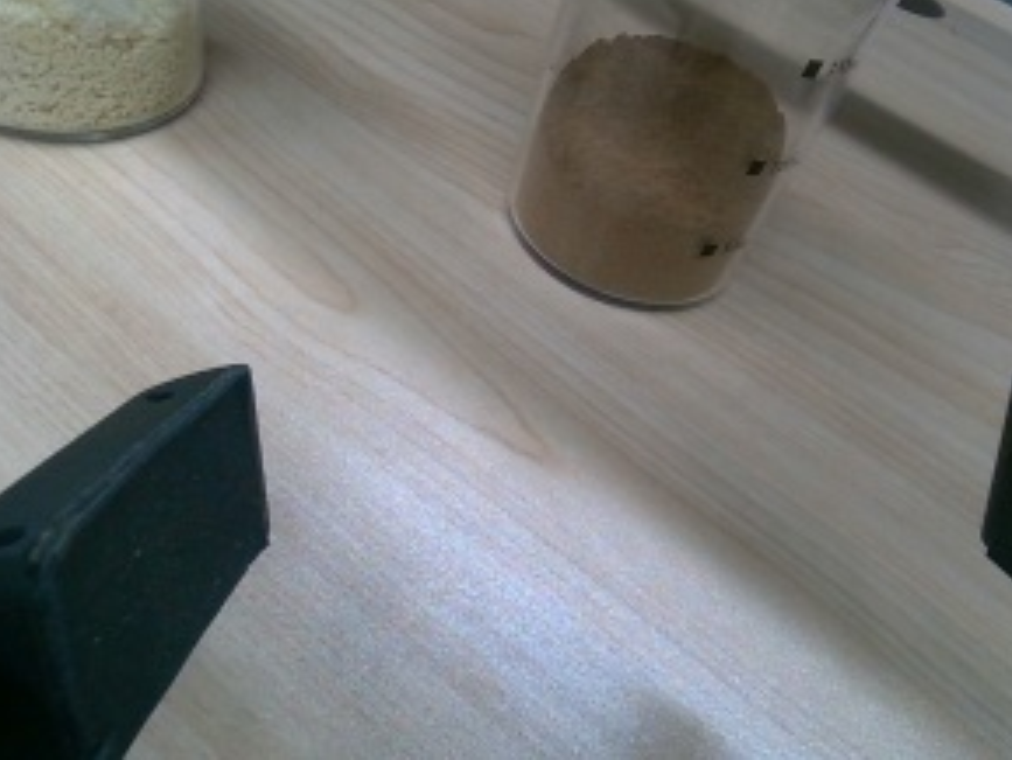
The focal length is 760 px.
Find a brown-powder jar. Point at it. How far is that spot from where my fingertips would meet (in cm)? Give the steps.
Where the fingertips would meet: at (615, 398), depth ≈ 11.2 cm
Brown-powder jar: at (670, 145), depth ≈ 14.3 cm
Forward = object depth - fingertip depth = 14.3 - 11.2 = 3.1 cm
Right of the fingertips ≈ 1.3 cm
Down from the fingertips ≈ -4.5 cm
Total distance = √(forward² + right² + down²) = √(3.1² + 1.3² + (-4.5)²) = 5.6 cm
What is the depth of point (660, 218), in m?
0.15
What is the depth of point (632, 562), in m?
0.13
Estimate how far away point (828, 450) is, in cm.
15.9
